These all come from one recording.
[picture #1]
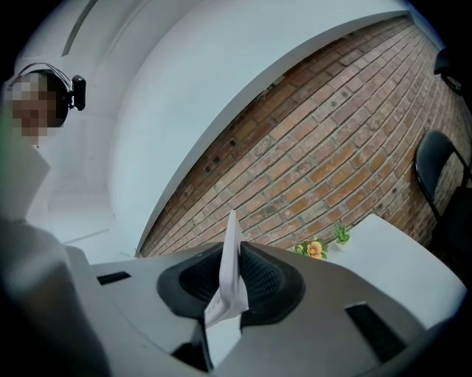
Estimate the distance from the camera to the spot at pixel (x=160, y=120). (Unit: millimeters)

519 mm.

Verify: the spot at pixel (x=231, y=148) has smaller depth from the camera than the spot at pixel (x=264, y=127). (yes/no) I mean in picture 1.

No.

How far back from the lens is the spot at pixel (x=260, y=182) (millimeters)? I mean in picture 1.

490 mm.

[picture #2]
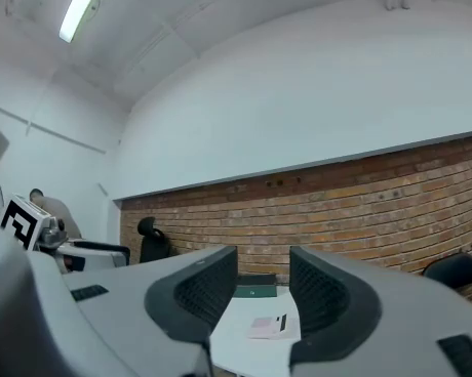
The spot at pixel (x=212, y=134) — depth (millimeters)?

1149 mm.

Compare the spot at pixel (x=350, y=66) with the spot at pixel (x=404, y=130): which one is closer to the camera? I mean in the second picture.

The spot at pixel (x=404, y=130).

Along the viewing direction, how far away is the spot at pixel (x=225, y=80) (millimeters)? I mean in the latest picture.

1222 mm.

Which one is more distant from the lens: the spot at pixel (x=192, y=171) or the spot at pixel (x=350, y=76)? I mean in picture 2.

The spot at pixel (x=192, y=171).

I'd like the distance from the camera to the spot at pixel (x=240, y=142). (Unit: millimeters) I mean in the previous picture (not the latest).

503 mm.

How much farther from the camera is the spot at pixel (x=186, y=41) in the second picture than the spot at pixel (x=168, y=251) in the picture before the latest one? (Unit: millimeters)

507 mm.

